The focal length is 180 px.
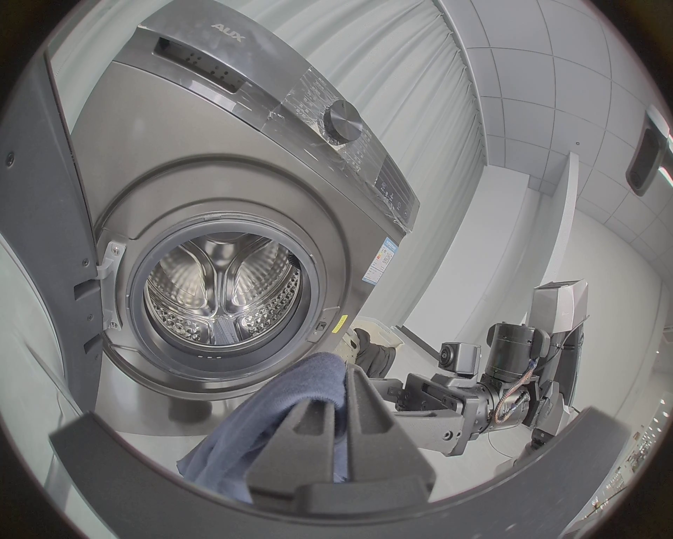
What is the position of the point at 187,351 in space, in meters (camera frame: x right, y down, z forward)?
(-0.305, 0.170, 0.288)

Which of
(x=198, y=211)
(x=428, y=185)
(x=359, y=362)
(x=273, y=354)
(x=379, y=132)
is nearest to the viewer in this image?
(x=198, y=211)

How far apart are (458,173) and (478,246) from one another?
1.013 meters

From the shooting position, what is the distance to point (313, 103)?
0.182 metres

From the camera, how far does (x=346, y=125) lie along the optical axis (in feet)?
0.685

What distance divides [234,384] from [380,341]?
0.909m

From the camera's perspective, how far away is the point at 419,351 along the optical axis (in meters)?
2.030

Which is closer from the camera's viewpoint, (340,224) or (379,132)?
(340,224)

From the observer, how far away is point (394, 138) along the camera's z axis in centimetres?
95.4

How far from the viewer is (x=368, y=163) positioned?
0.273m

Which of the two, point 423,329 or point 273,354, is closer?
point 273,354

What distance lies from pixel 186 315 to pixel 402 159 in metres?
1.417

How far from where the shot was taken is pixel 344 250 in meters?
0.343

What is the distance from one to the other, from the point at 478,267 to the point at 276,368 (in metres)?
2.558

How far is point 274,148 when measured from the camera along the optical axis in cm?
18.9

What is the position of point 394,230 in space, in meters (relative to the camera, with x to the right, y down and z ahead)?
(0.134, -0.087, 0.402)

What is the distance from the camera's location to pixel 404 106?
880 mm

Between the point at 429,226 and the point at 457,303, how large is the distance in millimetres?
1126

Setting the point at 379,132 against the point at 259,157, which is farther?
the point at 379,132

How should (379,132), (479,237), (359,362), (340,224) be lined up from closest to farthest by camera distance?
(340,224)
(359,362)
(379,132)
(479,237)

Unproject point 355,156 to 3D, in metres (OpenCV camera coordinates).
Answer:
(0.030, -0.172, 0.252)

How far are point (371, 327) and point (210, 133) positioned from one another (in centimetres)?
116.9

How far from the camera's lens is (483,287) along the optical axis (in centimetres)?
189.9
